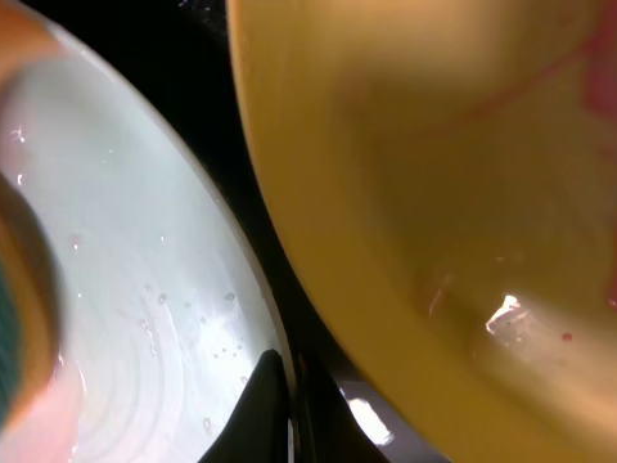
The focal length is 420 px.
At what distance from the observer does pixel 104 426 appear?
0.115 m

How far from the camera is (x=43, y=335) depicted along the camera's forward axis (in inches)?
4.37

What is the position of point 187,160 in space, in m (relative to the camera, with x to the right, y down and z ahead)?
(-0.027, -0.016, 0.092)

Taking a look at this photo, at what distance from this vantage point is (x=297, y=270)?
0.090 m

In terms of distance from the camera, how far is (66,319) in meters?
0.109

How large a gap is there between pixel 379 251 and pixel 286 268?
0.022 metres

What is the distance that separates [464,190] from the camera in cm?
8.3

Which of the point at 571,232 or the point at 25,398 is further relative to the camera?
the point at 25,398

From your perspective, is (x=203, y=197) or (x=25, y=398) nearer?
(x=203, y=197)

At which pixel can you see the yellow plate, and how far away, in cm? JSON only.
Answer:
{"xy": [490, 166], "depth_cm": 8.1}

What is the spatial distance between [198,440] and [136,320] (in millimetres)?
36

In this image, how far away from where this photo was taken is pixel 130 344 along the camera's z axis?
4.16 inches

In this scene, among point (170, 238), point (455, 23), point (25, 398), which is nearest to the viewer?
point (455, 23)

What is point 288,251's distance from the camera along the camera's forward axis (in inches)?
3.55

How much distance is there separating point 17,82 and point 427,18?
9.1cm

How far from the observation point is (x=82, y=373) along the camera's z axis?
0.113 metres

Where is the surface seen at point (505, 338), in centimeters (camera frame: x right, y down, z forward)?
(4.0, 2.2, 8.8)
